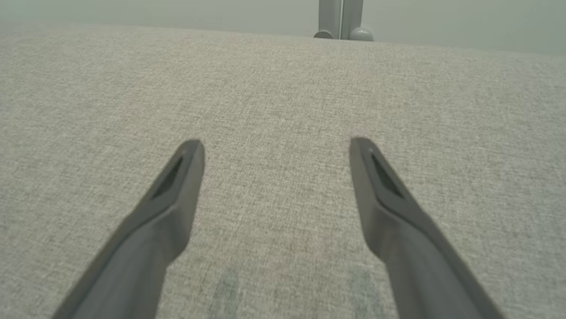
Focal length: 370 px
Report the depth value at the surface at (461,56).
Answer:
About 270 millimetres
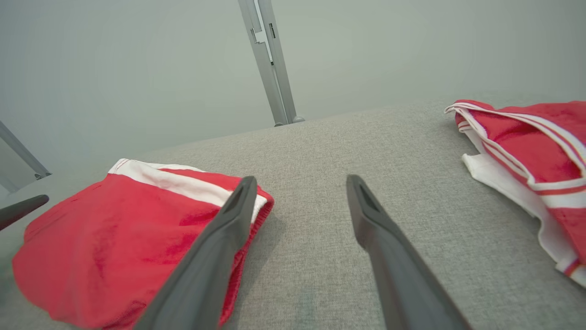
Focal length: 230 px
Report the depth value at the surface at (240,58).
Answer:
About 581 millimetres
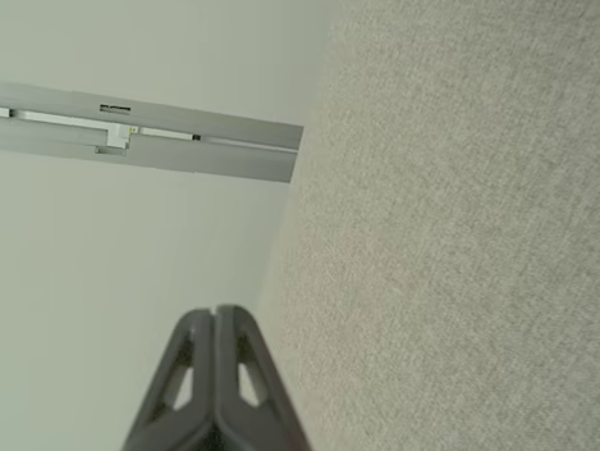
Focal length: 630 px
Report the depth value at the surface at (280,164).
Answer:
About 749 millimetres
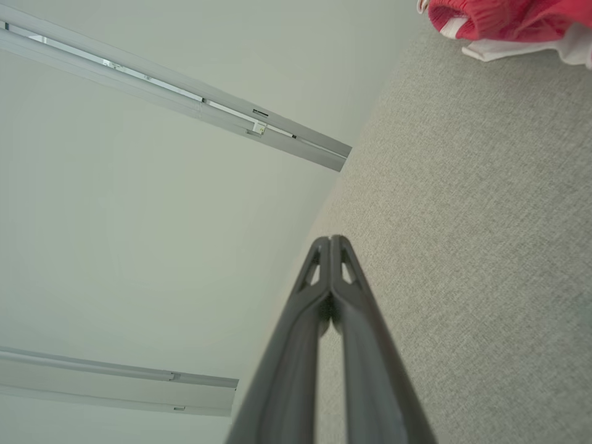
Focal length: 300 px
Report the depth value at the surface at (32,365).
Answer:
About 1000 millimetres
